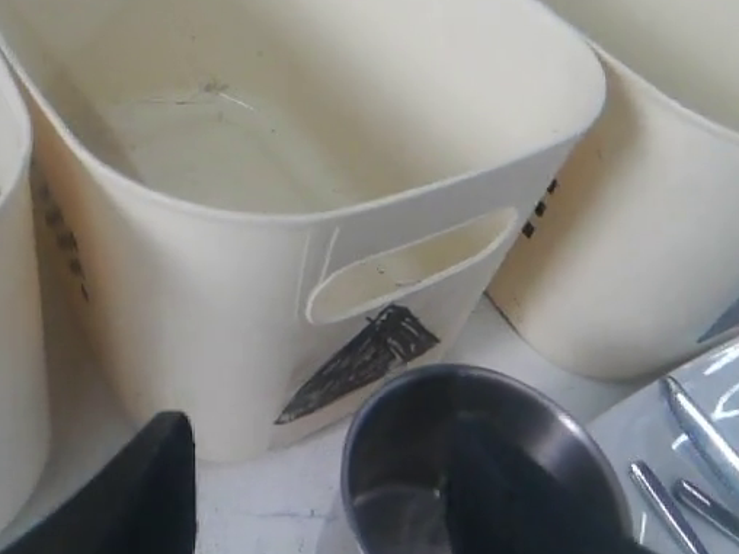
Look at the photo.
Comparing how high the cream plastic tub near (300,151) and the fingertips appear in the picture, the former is higher.
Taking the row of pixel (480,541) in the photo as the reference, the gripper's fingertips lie above it.
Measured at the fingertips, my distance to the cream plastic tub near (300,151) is 306 mm.
